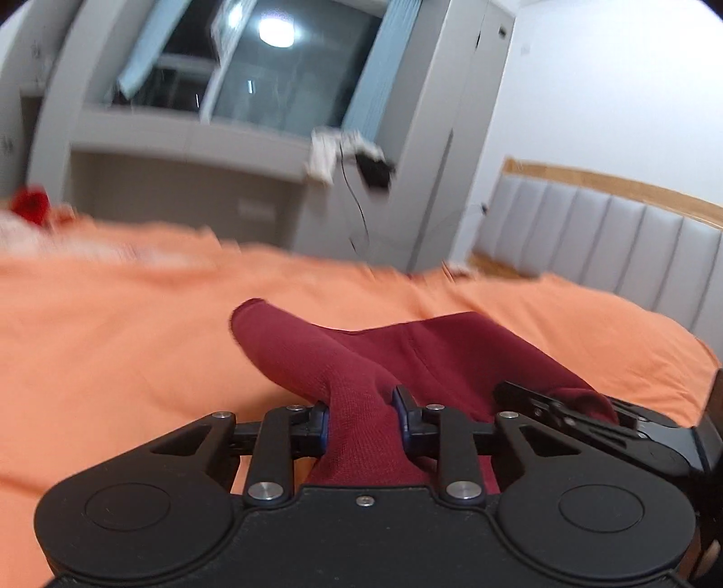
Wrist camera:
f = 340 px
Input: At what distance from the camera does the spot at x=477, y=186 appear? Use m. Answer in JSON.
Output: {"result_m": 2.10}
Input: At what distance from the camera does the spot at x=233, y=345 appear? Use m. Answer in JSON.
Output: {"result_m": 0.34}
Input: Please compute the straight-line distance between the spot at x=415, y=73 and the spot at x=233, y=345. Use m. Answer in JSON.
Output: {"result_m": 2.24}
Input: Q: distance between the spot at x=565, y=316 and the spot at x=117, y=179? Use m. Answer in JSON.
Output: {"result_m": 2.42}
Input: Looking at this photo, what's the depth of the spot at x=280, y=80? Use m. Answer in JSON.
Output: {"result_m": 2.10}
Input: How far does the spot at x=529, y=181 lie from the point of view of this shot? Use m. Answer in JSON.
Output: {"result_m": 1.41}
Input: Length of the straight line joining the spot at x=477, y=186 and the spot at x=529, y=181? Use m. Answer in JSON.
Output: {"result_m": 0.73}
